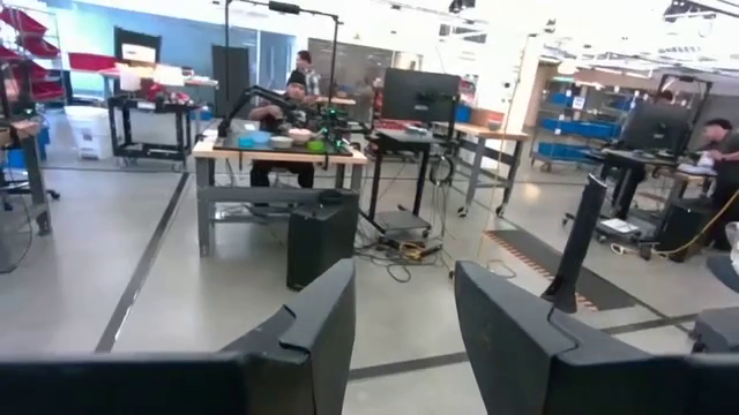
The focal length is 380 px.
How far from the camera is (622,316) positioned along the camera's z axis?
2896 mm

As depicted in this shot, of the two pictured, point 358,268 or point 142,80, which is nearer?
point 358,268

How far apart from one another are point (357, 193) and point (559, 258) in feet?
7.245

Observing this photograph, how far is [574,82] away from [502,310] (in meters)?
6.473

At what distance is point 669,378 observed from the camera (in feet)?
0.128

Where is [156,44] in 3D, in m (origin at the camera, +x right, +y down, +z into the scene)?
(-2.729, -2.110, 4.671)

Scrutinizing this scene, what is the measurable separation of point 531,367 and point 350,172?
3.208 m

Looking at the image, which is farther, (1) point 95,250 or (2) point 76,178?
(2) point 76,178

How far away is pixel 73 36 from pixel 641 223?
7.514 metres

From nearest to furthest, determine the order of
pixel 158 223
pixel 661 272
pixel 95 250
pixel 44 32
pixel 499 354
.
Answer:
1. pixel 499 354
2. pixel 95 250
3. pixel 158 223
4. pixel 661 272
5. pixel 44 32

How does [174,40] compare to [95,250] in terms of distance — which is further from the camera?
[174,40]

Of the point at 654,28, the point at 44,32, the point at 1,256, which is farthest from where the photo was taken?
the point at 654,28

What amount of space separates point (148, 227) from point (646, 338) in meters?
4.025

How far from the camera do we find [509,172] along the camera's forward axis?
469.1cm

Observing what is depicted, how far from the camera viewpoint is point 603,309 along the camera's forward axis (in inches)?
116.80

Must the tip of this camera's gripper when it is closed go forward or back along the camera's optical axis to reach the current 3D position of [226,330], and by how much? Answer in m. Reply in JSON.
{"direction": "forward", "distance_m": 2.025}

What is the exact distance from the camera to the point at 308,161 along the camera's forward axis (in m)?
3.017

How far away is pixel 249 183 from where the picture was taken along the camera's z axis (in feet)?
10.355

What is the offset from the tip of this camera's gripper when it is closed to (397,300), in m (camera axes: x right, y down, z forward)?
(0.167, 0.617, 2.566)

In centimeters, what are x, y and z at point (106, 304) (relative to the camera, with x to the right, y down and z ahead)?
(-158.8, 55.9, 221.0)

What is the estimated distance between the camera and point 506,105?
15.388 feet

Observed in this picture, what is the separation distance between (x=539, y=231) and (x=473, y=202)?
0.948 metres

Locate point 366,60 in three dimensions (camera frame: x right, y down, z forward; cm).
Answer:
(-8.4, -201.6, 498.0)

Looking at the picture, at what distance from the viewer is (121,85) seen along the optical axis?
4556mm

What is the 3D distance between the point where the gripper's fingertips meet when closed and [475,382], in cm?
216.1

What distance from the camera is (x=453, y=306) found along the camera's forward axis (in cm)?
269.5

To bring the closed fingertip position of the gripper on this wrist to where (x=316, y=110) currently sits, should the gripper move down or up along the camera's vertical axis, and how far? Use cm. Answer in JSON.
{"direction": "up", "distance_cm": 93.3}
